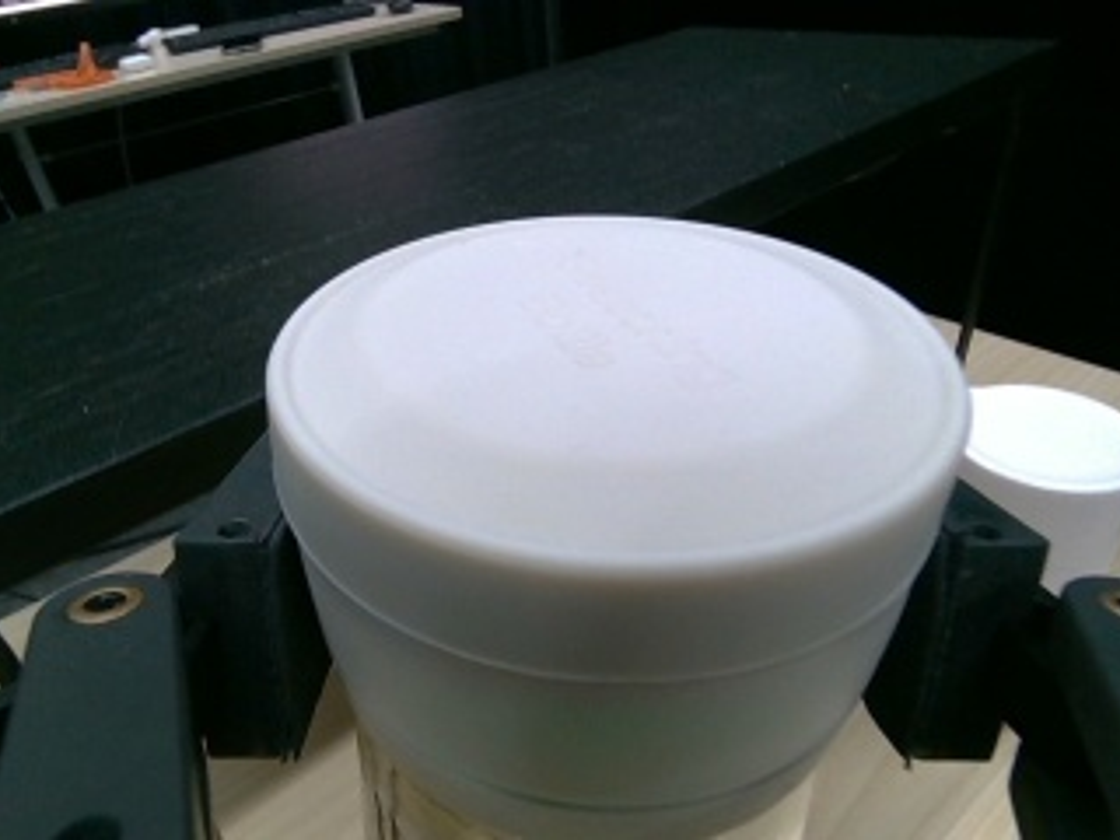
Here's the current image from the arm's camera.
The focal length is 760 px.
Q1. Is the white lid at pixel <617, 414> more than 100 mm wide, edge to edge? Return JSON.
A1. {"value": false}

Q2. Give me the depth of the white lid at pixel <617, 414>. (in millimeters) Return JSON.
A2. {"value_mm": 63}

